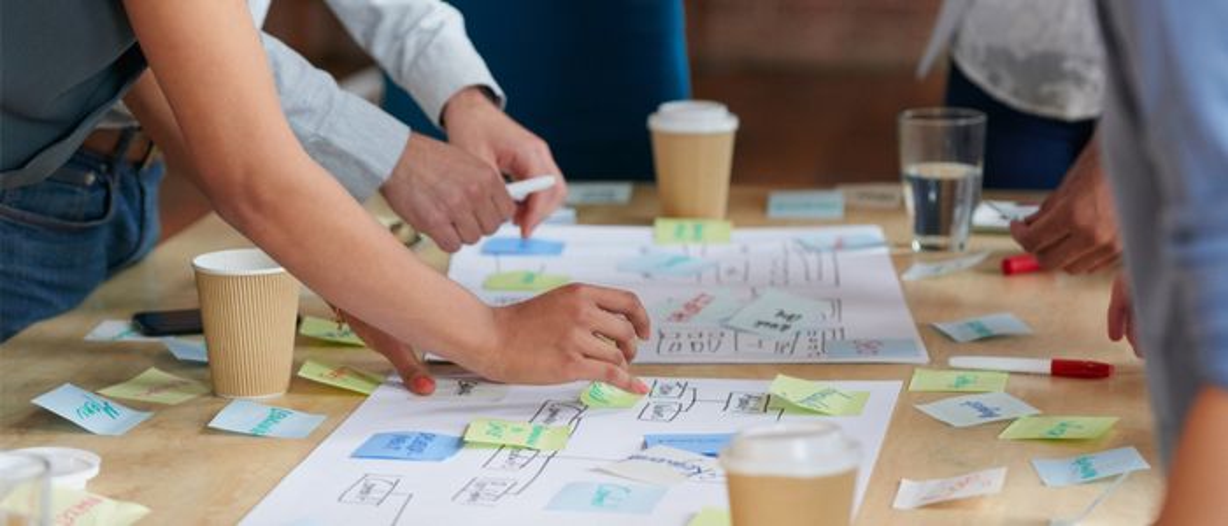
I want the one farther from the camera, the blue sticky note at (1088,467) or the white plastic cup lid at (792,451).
the blue sticky note
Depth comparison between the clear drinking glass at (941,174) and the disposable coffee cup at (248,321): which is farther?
the clear drinking glass
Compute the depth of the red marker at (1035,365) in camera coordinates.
6.5 ft
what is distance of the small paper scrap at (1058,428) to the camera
6.0 ft
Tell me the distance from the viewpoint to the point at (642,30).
9.8 ft
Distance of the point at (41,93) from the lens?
6.1 ft
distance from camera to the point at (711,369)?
6.6 ft
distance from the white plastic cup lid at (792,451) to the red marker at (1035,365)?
1.8 ft
